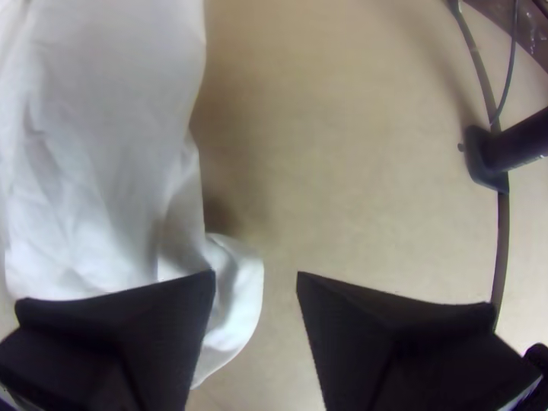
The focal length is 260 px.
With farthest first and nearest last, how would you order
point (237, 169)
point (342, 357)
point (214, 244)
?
point (237, 169) → point (214, 244) → point (342, 357)

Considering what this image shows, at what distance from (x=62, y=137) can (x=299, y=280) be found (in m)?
0.161

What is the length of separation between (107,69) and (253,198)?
0.133 meters

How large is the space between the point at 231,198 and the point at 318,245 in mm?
52

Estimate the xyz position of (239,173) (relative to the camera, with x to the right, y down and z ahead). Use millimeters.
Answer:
(-18, -17, 139)

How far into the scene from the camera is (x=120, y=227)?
0.375ft

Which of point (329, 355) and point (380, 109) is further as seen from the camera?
point (380, 109)

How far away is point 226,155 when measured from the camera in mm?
140

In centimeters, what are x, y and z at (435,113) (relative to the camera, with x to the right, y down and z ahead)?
(11.7, -6.5, 15.4)

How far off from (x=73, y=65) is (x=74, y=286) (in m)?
0.157

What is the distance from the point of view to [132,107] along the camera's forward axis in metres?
0.129

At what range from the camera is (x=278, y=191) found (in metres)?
0.139

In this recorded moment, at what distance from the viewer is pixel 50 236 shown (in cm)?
10.8

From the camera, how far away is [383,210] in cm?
14.1

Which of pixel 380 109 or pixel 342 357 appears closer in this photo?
pixel 342 357

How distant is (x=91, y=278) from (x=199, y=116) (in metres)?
0.109

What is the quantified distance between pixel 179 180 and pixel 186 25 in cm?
12.3

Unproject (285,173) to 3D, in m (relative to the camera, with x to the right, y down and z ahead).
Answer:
(0.006, -0.017, 0.140)

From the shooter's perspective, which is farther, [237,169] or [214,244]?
[237,169]

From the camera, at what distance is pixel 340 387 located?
0.068 m

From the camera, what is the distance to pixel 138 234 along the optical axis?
115 mm

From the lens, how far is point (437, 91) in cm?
15.8

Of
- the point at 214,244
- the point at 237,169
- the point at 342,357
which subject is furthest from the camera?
the point at 237,169
